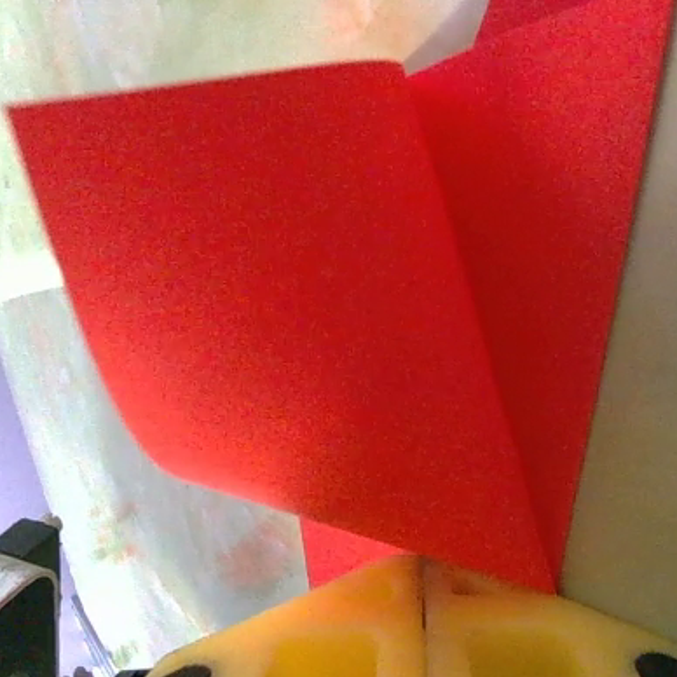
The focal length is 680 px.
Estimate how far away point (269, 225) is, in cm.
6.5
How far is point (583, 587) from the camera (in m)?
0.07
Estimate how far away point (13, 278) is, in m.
0.36
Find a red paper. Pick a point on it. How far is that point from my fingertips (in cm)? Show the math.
Where the fingertips would meet: pixel (422, 584), depth ~ 9.3 cm
Red paper: pixel (341, 273), depth ~ 6.7 cm
Forward = object depth - fingertip depth = 6.7 - 9.3 = -2.6 cm
Right of the fingertips ~ -0.8 cm
Down from the fingertips ~ -4.1 cm
Distance = sqrt(forward**2 + right**2 + down**2) = sqrt((-2.6)**2 + (-0.8)**2 + (-4.1)**2) = 4.9 cm
